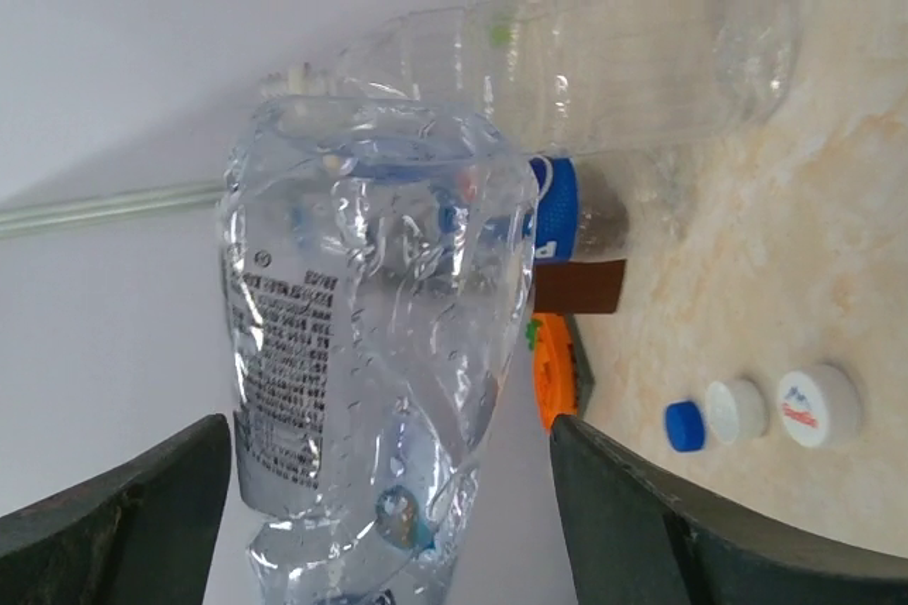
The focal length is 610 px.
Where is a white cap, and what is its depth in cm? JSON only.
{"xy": [819, 409], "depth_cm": 22.5}
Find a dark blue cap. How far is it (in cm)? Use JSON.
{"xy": [683, 416], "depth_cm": 35.5}
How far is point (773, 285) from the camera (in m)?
0.265
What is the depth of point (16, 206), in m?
0.947
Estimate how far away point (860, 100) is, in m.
0.201
